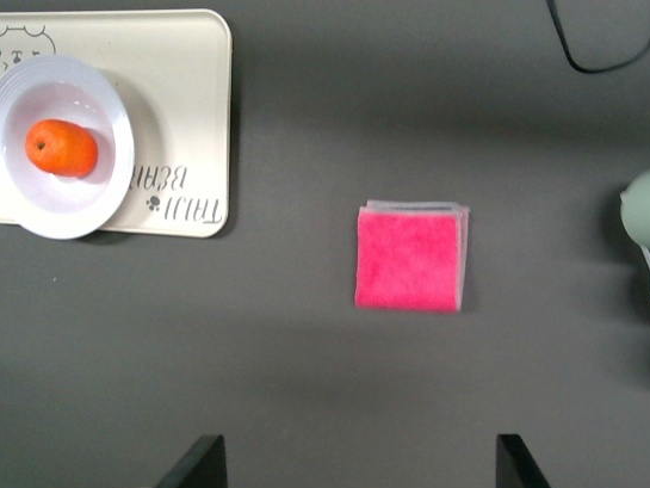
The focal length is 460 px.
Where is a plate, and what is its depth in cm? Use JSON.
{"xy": [28, 202], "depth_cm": 58.8}
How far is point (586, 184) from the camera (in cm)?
49.2
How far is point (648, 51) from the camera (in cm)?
46.6
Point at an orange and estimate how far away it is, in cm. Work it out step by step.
Position in the image: (61, 148)
Edge pixels: (55, 174), (68, 122)
Size in the image = sqrt((68 - 55)^2 + (174 - 122)^2) = 54 px
True size ≈ 6.5 cm
Distance = focal length * true size / size in the image = 460 * 6.5 / 54 = 55.4 cm
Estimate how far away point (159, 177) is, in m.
0.58
